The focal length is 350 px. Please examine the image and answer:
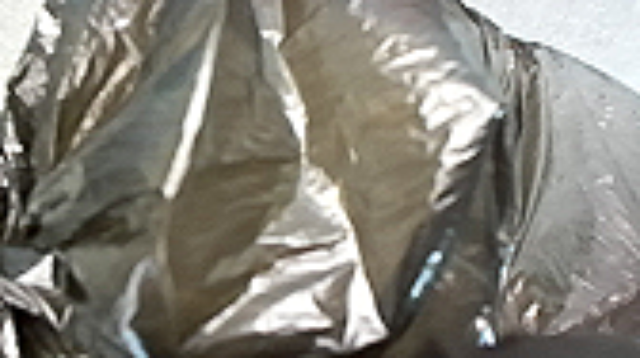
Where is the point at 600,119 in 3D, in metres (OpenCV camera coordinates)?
(0.114, -0.024, 0.141)

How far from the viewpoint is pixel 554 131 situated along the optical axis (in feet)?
0.435

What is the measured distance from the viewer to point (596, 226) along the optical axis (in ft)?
0.414

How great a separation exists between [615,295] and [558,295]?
0.024 m

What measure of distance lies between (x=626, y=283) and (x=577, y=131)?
0.191ft

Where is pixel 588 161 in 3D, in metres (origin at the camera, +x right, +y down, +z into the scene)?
(0.104, -0.007, 0.134)

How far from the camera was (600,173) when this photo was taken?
0.438ft

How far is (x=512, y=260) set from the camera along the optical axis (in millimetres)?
116

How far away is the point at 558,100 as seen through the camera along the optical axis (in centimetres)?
13.9

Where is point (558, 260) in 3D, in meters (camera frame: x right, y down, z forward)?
(0.082, 0.028, 0.120)

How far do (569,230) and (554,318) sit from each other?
31mm

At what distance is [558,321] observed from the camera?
11.7cm

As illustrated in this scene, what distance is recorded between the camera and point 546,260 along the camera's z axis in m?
0.119

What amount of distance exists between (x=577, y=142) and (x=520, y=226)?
4.7 centimetres

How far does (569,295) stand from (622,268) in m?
0.024

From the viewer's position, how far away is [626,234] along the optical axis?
12.7cm

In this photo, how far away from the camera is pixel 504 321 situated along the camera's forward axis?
4.53 inches
